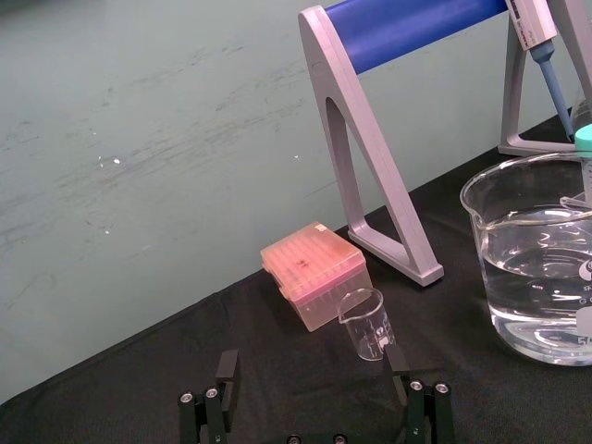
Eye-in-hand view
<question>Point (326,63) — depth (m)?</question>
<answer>0.289 m.</answer>
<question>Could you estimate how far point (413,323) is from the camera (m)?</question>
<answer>0.291 m.</answer>
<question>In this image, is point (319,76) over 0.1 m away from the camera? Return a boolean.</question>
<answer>True</answer>
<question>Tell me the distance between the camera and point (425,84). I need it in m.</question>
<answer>0.718 m.</answer>
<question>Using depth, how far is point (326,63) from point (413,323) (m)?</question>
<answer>0.217 m.</answer>
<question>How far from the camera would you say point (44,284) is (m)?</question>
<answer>0.616 m.</answer>
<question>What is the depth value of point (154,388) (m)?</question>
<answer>0.341 m.</answer>
